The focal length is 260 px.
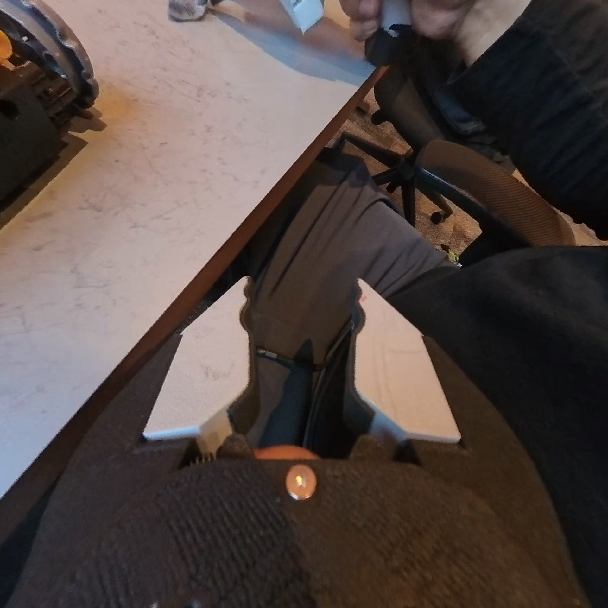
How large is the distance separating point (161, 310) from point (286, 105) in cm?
16.5

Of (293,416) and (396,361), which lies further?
(293,416)

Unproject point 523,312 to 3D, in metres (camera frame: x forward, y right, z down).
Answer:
(0.156, 0.134, 0.005)

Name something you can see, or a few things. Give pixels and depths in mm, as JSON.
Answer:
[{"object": "office chair", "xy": [477, 197], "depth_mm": 281}]

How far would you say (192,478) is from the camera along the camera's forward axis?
50 millimetres

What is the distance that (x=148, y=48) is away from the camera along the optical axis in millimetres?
152

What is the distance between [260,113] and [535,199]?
351 mm

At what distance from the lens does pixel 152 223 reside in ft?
0.376

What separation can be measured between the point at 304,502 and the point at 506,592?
0.032m

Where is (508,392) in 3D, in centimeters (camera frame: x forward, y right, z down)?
(13.6, 10.9, 4.7)

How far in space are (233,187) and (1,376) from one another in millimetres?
117

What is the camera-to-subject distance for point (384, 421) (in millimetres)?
65

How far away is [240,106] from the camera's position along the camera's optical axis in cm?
16.1

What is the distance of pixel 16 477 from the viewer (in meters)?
0.074

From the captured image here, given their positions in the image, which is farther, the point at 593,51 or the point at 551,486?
the point at 593,51

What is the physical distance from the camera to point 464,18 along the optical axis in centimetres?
20.3

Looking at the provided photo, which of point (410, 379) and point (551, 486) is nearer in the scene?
point (410, 379)

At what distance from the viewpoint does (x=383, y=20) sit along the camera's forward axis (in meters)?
0.209
